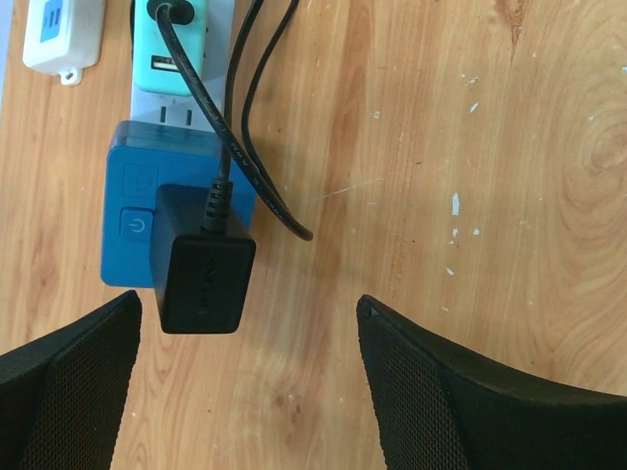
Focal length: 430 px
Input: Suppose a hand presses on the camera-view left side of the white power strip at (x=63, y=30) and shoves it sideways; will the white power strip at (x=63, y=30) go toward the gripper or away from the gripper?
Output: toward the gripper
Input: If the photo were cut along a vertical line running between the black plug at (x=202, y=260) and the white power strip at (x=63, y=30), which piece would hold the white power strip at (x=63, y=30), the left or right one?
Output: left
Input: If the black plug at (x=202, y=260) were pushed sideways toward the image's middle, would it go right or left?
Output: right
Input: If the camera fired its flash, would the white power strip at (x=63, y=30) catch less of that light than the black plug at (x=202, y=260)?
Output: yes
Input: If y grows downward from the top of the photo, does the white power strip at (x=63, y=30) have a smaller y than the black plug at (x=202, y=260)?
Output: yes
